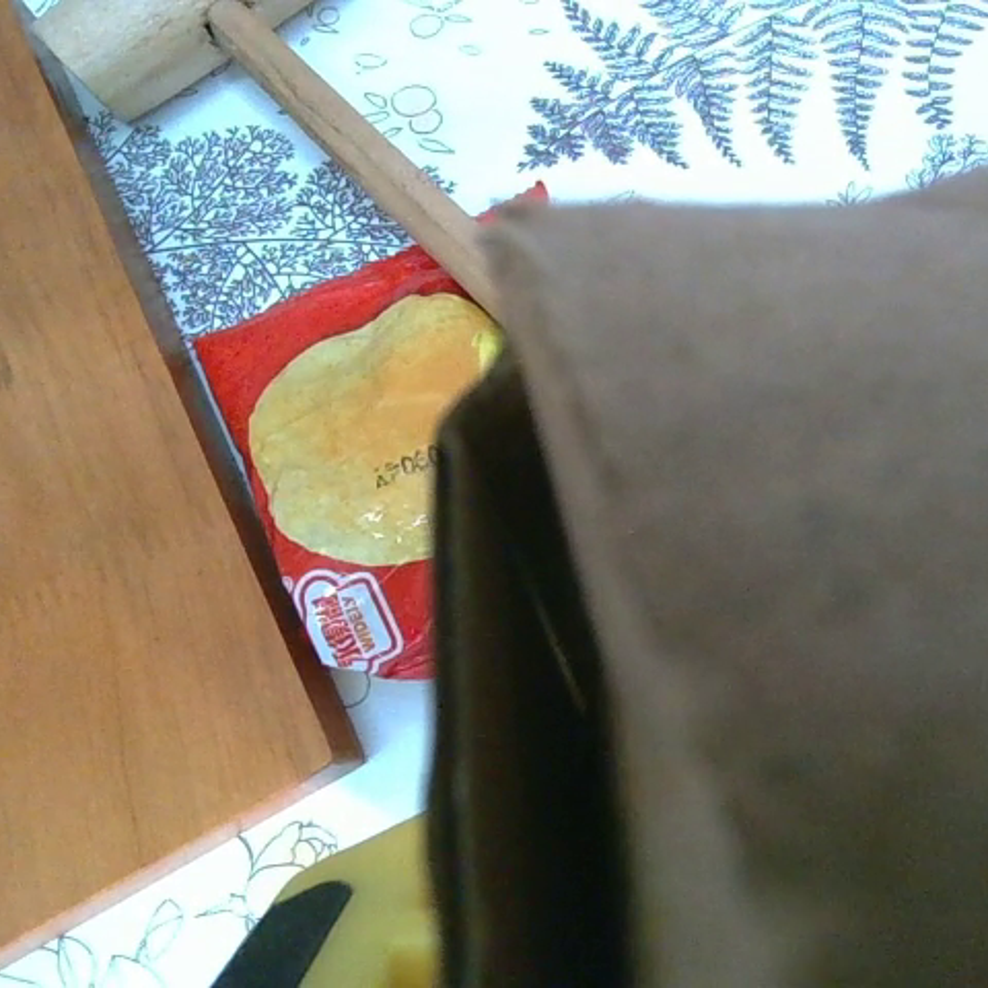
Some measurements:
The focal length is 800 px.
If you push the wooden block at x=136, y=704 sideways from its right side, as seen from the camera, does it move toward the gripper or away from the gripper?
Away from the gripper
Would the wooden mallet at x=136, y=52 survive a crop that discards the right half of the image?
Yes
Suppose someone exchanges the positions of the red snack packet at x=365, y=616 and the wooden block at x=136, y=704; where would the wooden block at x=136, y=704 sit relative to the red snack packet at x=365, y=616 in the photo, left or right?
Right
If you scatter-plot the objects' pixel coordinates on matplotlib's default y-up axes without inverting them, which of the red snack packet at x=365, y=616 or the wooden mallet at x=136, y=52 is plotted lower?
The wooden mallet
